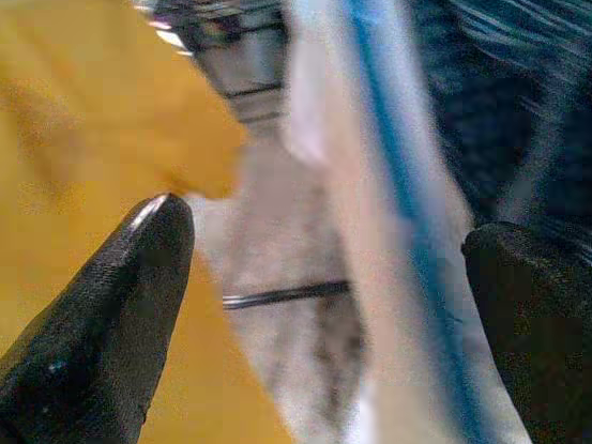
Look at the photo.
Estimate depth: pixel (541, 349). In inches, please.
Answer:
Looks like 3.0 in.
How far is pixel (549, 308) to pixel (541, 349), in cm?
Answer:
I get 0.8 cm.
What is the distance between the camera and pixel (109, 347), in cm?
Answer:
Pixel (109, 347) sits about 6.1 cm away.
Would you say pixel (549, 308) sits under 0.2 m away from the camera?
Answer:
yes
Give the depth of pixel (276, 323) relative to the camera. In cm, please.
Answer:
Approximately 90.3 cm.
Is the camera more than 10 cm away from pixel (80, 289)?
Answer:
no
